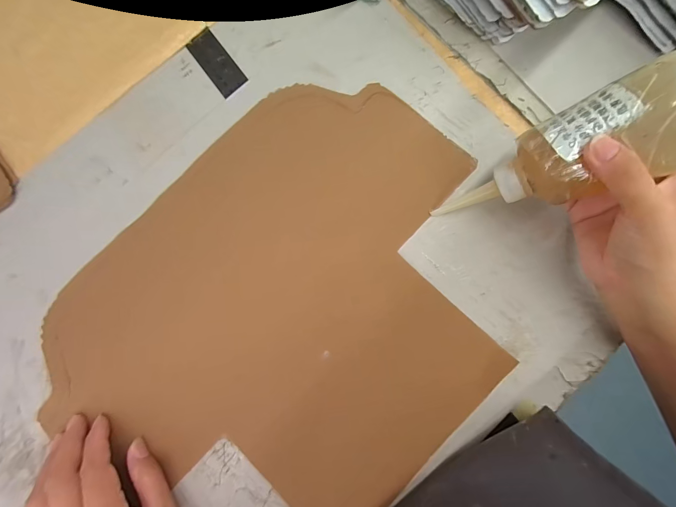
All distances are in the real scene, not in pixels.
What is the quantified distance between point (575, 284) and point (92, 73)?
47.6cm

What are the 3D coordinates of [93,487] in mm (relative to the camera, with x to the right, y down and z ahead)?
(-173, 166, 233)

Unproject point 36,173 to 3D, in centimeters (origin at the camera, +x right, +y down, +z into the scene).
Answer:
(-27.9, -7.4, 30.5)

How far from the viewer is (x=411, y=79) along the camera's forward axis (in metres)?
0.31

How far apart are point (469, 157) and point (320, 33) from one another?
0.603 feet

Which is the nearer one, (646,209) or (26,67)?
(646,209)

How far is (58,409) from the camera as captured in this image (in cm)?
27.7

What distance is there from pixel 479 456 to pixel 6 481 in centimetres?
37.5

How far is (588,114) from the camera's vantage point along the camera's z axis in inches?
7.90

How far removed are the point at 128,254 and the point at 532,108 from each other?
0.38 metres

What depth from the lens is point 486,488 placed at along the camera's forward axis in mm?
216

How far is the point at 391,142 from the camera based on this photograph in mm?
297

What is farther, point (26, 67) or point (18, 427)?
point (26, 67)

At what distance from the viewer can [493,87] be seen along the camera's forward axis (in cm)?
30.1

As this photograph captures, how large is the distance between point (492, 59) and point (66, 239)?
42.7 cm

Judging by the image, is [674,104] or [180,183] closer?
[674,104]

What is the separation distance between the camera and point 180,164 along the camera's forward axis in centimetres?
30.7

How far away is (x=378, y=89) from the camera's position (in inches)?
12.06

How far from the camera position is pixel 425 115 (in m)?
0.30

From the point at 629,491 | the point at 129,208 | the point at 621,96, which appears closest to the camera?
the point at 629,491

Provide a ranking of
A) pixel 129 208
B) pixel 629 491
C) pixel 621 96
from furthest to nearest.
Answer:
1. pixel 129 208
2. pixel 621 96
3. pixel 629 491

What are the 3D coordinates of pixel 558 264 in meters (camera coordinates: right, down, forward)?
(0.187, 0.009, 0.280)

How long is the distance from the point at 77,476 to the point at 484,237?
366 mm
